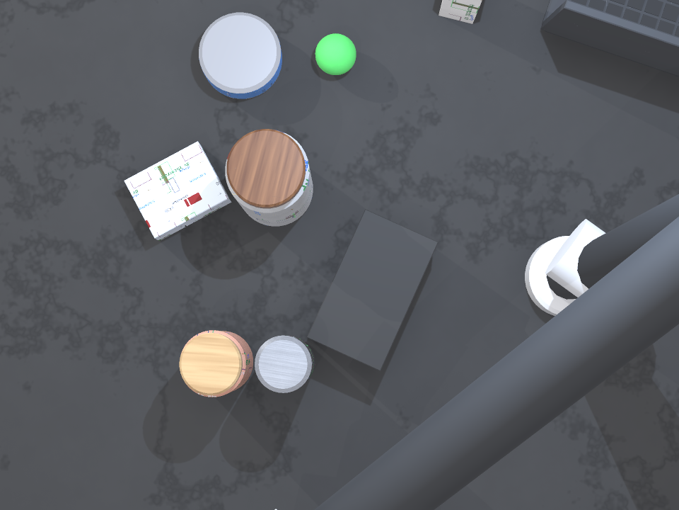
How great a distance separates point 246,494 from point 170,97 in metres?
0.422

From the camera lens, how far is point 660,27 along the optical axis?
1.194 metres

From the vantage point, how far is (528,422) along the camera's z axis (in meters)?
0.682

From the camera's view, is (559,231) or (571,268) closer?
(571,268)

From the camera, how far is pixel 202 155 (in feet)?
3.827

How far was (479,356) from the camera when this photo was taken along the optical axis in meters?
1.182

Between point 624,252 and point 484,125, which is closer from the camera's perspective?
point 624,252

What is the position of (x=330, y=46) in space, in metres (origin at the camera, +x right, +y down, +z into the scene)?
(-0.009, -0.213, 1.164)

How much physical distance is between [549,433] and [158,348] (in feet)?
1.359

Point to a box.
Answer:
(372,290)

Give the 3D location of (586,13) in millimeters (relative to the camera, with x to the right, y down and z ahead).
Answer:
(220, -215, 1012)

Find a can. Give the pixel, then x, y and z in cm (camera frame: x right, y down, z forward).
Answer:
(284, 363), at (-5.1, 10.0, 104.9)

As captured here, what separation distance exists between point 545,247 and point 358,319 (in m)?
0.207

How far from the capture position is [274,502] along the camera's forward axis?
3.845ft

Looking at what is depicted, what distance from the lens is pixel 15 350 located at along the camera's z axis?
1.185 metres

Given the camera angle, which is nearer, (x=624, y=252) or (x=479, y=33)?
(x=624, y=252)

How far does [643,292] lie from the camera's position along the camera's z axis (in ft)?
2.100

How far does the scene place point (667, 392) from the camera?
1179mm

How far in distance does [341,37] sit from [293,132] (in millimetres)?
111
